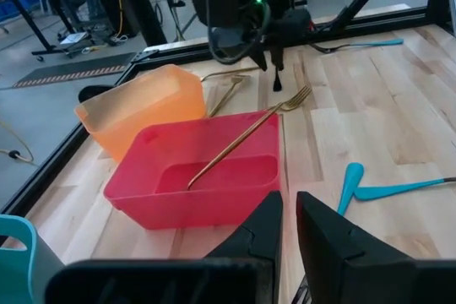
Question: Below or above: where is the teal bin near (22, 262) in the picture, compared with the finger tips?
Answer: below

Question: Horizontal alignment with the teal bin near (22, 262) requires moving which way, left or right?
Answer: left

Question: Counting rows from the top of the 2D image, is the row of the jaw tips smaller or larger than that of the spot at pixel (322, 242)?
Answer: smaller

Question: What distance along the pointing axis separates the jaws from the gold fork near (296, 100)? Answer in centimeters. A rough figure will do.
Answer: 38 cm

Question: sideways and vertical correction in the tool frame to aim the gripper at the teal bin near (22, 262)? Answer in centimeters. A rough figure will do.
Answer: 22 cm to the left, then 12 cm down

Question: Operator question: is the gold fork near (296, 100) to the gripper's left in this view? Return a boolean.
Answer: false

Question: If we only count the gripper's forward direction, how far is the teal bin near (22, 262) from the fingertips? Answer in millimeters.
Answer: 95 mm

